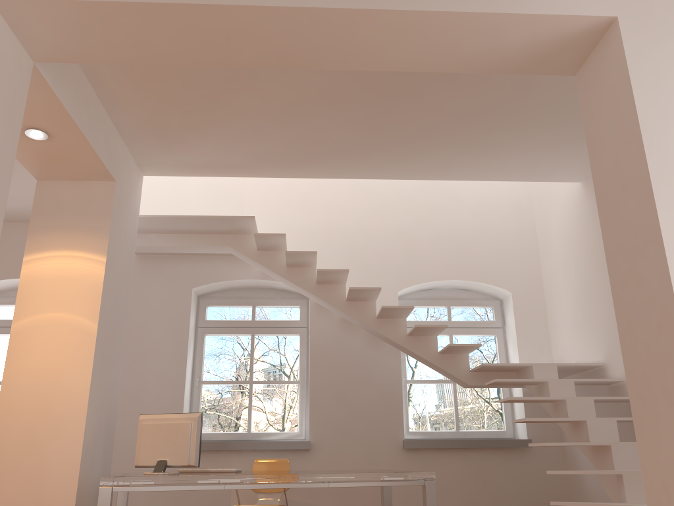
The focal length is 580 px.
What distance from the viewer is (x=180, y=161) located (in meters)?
5.28

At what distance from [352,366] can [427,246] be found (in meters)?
1.65

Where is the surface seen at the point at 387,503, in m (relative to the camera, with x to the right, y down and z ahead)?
(0.43, 2.13, 4.97)

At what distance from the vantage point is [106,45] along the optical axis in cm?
319

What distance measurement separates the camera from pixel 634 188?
284cm

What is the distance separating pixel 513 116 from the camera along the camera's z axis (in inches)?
183

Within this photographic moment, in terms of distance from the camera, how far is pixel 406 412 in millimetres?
6478

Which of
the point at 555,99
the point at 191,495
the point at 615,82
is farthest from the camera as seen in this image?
the point at 191,495

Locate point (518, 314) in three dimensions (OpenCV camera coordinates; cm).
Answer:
(205, 69, 657)

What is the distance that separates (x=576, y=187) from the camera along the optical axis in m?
5.89

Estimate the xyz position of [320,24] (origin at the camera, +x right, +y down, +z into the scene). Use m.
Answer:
(-0.08, -1.19, 3.05)

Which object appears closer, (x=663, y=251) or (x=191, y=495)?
(x=663, y=251)

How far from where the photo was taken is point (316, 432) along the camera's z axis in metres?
6.04

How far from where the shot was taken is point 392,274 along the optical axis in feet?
21.8

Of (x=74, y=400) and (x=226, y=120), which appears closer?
(x=74, y=400)

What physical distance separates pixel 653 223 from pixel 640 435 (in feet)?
3.30

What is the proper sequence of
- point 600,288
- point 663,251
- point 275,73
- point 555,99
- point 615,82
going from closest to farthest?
point 663,251, point 615,82, point 275,73, point 555,99, point 600,288

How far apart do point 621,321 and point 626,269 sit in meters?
0.27

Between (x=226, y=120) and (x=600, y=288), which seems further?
(x=600, y=288)

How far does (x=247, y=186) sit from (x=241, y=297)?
1.31m

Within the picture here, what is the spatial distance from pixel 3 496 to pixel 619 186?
4322 mm

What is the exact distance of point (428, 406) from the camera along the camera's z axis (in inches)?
324

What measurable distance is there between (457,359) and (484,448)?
113cm
